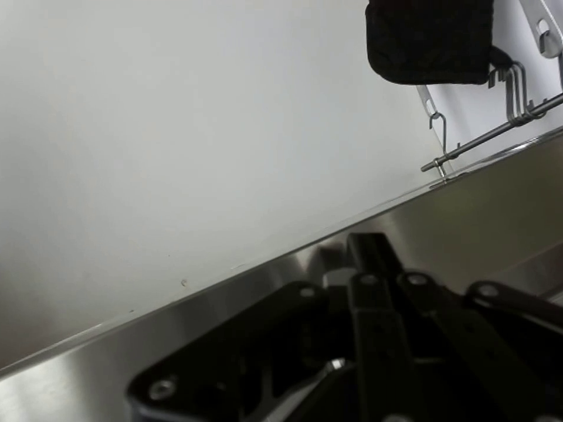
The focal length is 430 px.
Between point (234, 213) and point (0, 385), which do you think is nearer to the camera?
point (0, 385)

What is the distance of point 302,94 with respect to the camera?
67.3cm

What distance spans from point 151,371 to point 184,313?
8.4 centimetres

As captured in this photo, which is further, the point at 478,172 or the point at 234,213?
the point at 234,213

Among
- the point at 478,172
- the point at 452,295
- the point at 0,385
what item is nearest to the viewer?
the point at 452,295

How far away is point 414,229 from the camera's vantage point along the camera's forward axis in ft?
0.640

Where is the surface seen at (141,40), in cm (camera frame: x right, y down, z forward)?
(-21.0, -25.6, 64.6)

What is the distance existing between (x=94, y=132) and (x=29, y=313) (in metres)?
0.263

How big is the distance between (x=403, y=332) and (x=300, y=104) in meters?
0.605

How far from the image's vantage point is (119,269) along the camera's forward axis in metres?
0.604

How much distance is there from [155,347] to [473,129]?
0.549 m

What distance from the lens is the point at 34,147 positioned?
1.992 ft

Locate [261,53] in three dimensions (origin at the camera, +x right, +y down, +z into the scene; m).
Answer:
(-0.031, -0.245, 0.672)

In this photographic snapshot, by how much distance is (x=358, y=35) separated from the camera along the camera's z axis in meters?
0.699

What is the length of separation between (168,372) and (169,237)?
0.545 meters

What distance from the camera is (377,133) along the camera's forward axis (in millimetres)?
683

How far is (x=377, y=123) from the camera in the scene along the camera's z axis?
26.96 inches

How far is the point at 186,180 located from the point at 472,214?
48.8 centimetres

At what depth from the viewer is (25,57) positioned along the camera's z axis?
620 millimetres

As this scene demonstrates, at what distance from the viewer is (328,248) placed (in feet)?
0.613

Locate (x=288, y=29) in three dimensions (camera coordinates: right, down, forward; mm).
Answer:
(12, -288, 684)

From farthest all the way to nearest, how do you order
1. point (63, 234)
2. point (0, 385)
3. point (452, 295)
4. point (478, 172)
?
point (63, 234)
point (478, 172)
point (0, 385)
point (452, 295)

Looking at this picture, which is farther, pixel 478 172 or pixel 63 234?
pixel 63 234
